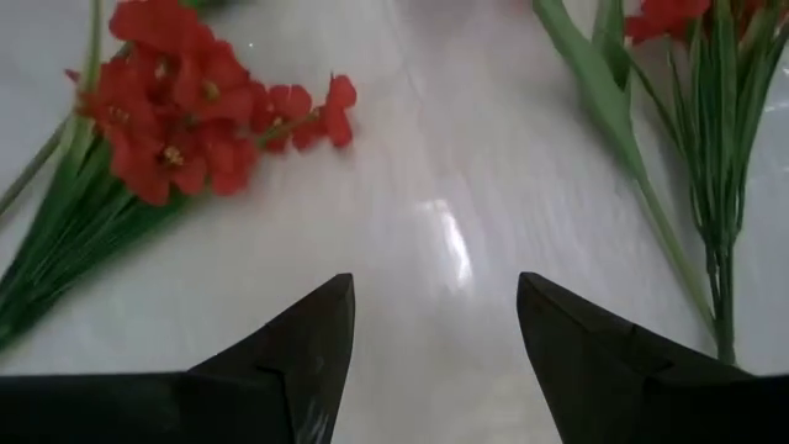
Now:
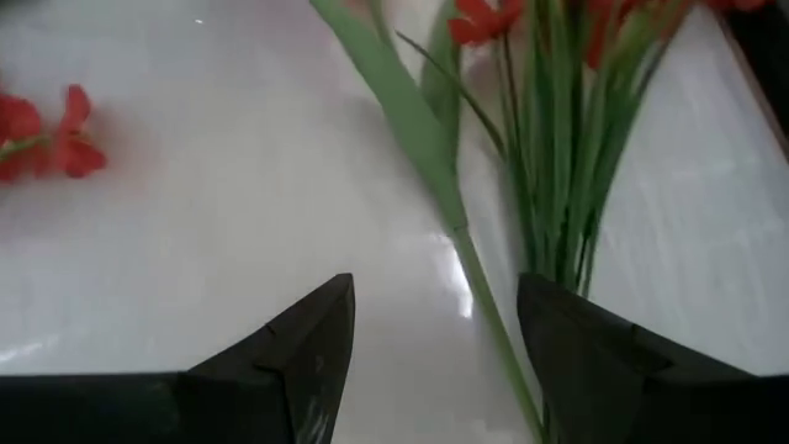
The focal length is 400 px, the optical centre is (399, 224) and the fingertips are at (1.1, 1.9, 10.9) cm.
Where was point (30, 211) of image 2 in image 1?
[296, 175]
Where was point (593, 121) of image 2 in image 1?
[752, 88]
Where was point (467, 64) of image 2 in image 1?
[641, 53]
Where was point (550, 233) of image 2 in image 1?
[718, 177]
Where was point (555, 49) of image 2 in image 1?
[721, 36]
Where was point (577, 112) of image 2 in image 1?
[740, 81]
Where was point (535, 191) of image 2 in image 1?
[702, 147]
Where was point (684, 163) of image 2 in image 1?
out of view
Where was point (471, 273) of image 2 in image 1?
[651, 211]
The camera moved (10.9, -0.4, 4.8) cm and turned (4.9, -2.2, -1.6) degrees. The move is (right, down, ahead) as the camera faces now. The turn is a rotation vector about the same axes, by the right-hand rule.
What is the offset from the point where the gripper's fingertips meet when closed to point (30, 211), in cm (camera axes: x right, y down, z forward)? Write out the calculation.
Same point in image 1: (296, 175)
Lens distortion: small
Without the rotation = (296, 175) rotated by (-4.9, 2.2, 1.6) degrees = (314, 207)
Shift in x = 314 - 30 = 284 px
Pixels from centre = 314 - 399 = -85 px
Depth = (focal length * move right - pixels from centre * move ahead) / shift = (400 * 10.9 - (-85) * 4.8) / 284 = (4360 - (-408)) / 284 = 4768 / 284 = 16.8 cm
Right of the camera ≈ -15.8 cm
Down from the camera ≈ -0.5 cm
From the fingertips = (right, down, depth) - fingertips = (-15.8, -0.5, 16.8) - (1.1, 1.9, 10.9) = (-16.9, -2.4, 5.9) cm
Would the fingertips close on that exact spot? no
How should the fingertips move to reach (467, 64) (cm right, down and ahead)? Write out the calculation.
Same point in image 1: (641, 53)
Lens distortion: small
Without the rotation = (641, 53) rotated by (-4.9, 2.2, 1.6) degrees = (659, 95)
Shift in x = 659 - 467 = 192 px
Pixels from centre = 659 - 399 = 260 px
Depth = (focal length * move right - pixels from centre * move ahead) / shift = (400 * 10.9 - 260 * 4.8) / 192 = (4360 - 1248) / 192 = 3112 / 192 = 16.2 cm
Right of the camera = (x - centre x) * depth / focal length = (467 - 399) * 16.2 / 400 = 2.8 cm
Down from the camera = (y - centre y) * depth / focal length = (64 - 224) * 16.2 / 400 = -6.5 cm
From the fingertips = (right, down, depth) - fingertips = (2.8, -6.5, 16.2) - (1.1, 1.9, 10.9) = (1.7, -8.4, 5.3) cm
Would the fingertips close on that exact spot? no
